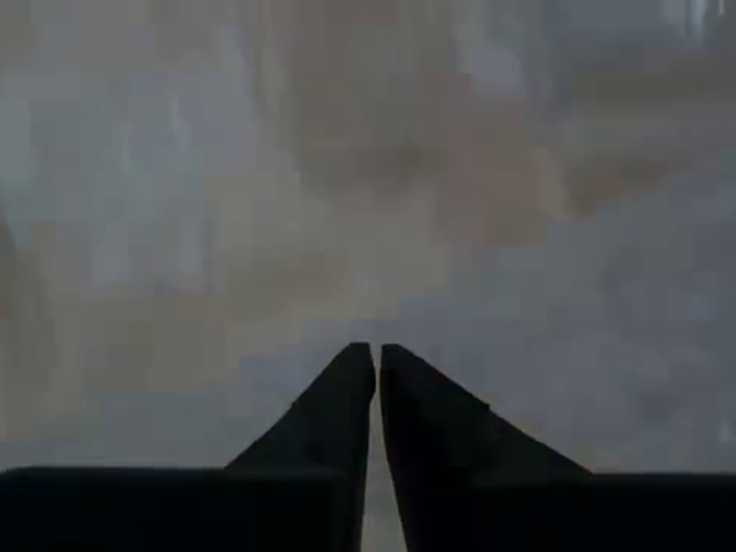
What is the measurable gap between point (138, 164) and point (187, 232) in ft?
0.103

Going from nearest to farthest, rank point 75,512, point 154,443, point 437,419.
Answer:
1. point 75,512
2. point 437,419
3. point 154,443

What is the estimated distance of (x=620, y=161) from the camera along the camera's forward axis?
0.167 meters

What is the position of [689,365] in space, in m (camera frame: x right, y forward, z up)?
(0.091, 0.149, -0.026)

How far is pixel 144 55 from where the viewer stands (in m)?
0.179

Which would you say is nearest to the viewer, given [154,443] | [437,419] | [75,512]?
[75,512]

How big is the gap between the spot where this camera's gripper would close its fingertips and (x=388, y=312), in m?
0.048

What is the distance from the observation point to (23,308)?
157 mm

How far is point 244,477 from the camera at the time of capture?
3.3cm

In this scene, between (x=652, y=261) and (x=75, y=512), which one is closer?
(x=75, y=512)

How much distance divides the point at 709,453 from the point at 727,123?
0.340 ft

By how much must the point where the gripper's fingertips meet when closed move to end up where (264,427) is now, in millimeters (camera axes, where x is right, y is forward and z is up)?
(-33, 40, -27)

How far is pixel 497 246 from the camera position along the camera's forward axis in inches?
6.35

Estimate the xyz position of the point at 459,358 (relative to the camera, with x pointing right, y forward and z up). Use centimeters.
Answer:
(2.7, 15.4, -2.5)

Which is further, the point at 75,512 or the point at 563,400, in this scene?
the point at 563,400

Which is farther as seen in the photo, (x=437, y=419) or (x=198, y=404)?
(x=198, y=404)

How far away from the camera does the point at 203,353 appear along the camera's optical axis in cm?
15.5

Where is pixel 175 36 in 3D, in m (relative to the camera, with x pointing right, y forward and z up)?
(-0.073, 0.181, 0.090)

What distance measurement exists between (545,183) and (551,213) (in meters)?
0.010

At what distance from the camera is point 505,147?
0.169 m

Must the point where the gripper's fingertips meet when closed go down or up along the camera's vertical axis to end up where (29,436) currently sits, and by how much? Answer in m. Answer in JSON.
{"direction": "down", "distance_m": 0.032}

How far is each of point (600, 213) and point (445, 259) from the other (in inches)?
2.00

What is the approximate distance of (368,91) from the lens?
0.174m

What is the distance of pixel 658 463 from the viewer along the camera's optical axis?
0.142 meters

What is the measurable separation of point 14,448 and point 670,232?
21.6 cm

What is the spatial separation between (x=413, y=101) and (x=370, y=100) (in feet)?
0.048

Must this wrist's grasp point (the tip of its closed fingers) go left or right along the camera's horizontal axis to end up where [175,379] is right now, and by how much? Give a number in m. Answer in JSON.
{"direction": "left", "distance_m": 0.062}
